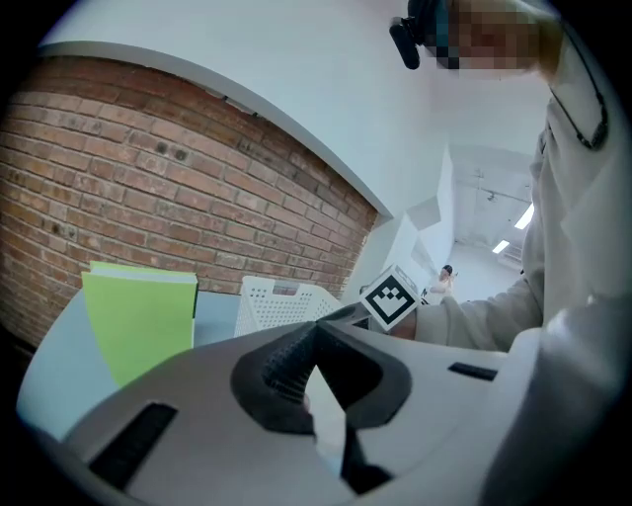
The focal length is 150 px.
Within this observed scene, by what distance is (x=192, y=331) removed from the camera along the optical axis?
0.613 feet

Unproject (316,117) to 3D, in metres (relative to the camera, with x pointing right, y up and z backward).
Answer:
(0.005, 0.441, -0.398)

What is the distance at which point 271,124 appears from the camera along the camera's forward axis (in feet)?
1.455

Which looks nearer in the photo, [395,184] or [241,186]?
[241,186]

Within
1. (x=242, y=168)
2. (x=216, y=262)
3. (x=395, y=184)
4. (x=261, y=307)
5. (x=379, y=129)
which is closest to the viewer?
(x=261, y=307)

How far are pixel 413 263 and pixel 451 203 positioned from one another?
5.148ft

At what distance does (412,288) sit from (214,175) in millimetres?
601

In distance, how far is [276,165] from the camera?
1.703 feet

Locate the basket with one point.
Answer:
(280, 301)

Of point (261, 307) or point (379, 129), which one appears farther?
point (379, 129)

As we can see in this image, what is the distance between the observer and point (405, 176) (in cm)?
83.5

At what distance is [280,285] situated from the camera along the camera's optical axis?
0.387 m

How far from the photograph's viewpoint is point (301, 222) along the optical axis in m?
0.671

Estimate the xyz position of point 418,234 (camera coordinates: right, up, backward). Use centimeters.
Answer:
(86.4, 12.9, -110.5)

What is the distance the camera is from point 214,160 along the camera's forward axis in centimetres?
39.2

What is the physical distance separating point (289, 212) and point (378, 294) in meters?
0.517

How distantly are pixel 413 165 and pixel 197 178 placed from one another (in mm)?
1204

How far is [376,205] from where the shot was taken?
2.710 ft
